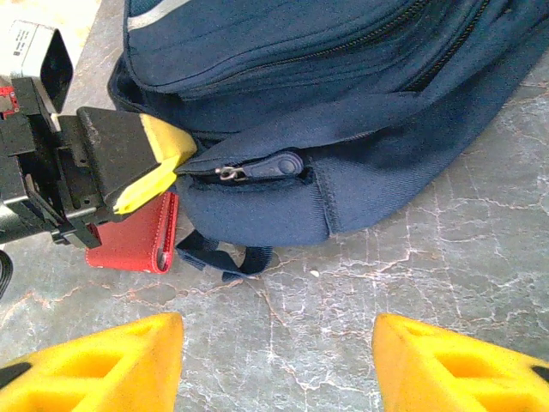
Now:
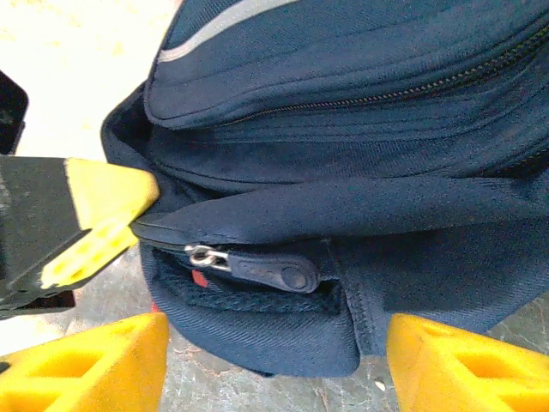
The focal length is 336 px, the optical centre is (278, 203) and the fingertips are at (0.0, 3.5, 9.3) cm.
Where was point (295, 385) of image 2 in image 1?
[239, 294]
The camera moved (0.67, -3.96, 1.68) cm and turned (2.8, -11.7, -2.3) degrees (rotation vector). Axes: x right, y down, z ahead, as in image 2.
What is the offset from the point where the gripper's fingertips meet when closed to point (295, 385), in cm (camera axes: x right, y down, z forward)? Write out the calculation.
Same point in image 1: (239, 294)
Lens distortion: small
With the camera's turn undone = (239, 294) rotated by (-2.8, 11.7, 2.3) degrees = (304, 311)
Parallax in y = 311 - 385 = -74 px
Pixels from centre = 311 - 203 = 108 px
Depth = (focal length * move down - pixels from centre * move ahead) / parallax = (336 * (-3.96) - 108 * 1.68) / (-74) = (-1330.56 - 181.44) / (-74) = -1512 / (-74) = 20.4 cm
Right of the camera ≈ 1.1 cm
Down from the camera ≈ 11.2 cm
Offset = (right, down, depth) - fingertips = (1.1, 11.2, 20.4) - (0.0, 3.5, 9.3) = (1.1, 7.7, 11.1) cm
Is that point where the fingertips would close? no
